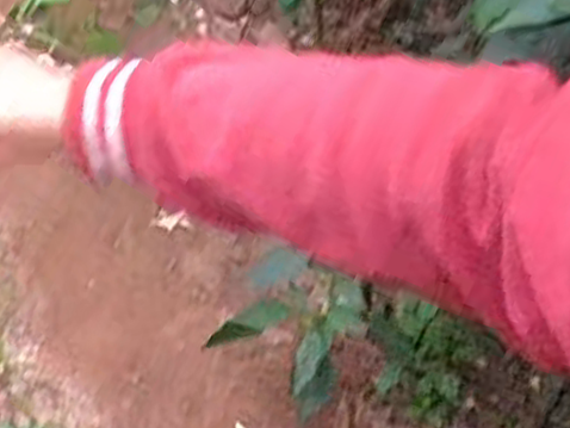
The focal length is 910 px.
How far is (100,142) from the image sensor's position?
18.45 inches

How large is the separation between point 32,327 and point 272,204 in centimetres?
54.2

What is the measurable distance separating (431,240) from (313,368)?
0.390m

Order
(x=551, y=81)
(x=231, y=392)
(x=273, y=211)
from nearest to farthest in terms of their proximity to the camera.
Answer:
(x=551, y=81) < (x=273, y=211) < (x=231, y=392)

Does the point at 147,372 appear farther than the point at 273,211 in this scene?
Yes

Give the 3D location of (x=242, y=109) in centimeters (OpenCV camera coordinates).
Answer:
(-2.1, -5.1, 43.9)

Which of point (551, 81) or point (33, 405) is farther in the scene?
point (33, 405)

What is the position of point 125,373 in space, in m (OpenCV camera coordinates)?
(-0.158, 0.158, 0.891)

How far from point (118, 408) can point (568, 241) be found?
0.623 metres

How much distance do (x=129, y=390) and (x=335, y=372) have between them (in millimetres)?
203

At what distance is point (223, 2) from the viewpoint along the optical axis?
1.166 m

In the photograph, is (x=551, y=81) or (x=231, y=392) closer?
(x=551, y=81)

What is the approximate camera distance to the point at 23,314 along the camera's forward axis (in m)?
0.920

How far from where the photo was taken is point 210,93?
44.2 centimetres

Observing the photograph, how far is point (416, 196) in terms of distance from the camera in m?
0.409

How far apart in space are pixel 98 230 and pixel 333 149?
21.83 inches

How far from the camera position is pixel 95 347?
902 millimetres

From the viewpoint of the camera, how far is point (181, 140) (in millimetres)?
449

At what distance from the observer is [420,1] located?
1.146m

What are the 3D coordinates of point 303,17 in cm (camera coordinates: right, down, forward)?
(2.3, -25.1, 116.9)

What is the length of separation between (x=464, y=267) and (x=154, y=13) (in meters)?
0.813

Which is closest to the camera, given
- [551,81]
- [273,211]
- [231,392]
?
[551,81]

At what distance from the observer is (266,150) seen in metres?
0.435
